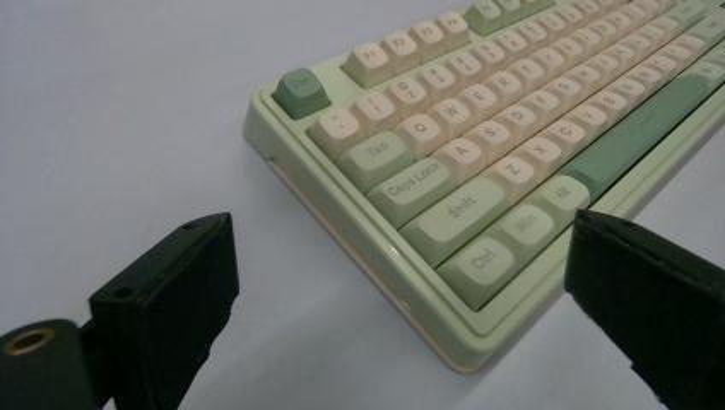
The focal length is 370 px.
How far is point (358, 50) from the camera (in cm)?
17.3
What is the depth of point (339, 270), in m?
0.147
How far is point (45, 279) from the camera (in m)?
0.139
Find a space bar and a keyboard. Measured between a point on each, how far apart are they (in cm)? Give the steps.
Space bar: at (597, 166), depth ≈ 15.1 cm
Keyboard: at (517, 113), depth ≈ 16.6 cm
Gap in the image plane ≈ 3.7 cm
Depth gap = 16.6 - 15.1 = 1.5 cm
Total distance = sqrt(gap in the image plane^2 + depth gap^2) = sqrt(3.7^2 + 1.5^2) = 4.0 cm
